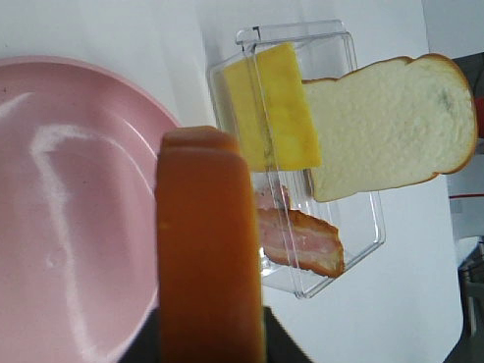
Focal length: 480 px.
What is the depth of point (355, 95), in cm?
39.9
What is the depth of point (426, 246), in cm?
63.0
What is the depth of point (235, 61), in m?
0.35
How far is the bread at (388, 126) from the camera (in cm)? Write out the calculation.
True size ≈ 10.1 cm
Opposite edges: (376, 62), (401, 186)
Size in pixels = sqrt((401 - 376)^2 + (186 - 62)^2) = 126 px
Depth = focal length * true size / size in pixels = 480 * 10.1 / 126 = 38.5 cm
